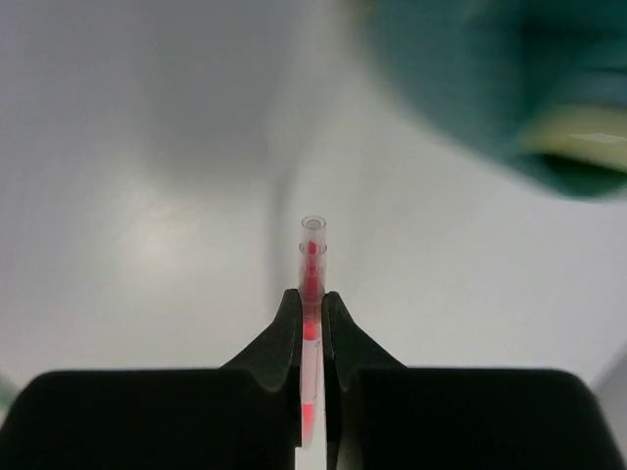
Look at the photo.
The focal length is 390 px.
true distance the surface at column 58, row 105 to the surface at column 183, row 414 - 16 centimetres.
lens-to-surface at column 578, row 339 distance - 41 centimetres.
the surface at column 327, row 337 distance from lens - 9 centimetres.
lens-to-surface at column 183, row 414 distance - 3 centimetres.
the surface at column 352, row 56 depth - 17 centimetres.
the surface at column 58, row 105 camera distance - 14 centimetres.
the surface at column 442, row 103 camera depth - 13 centimetres.
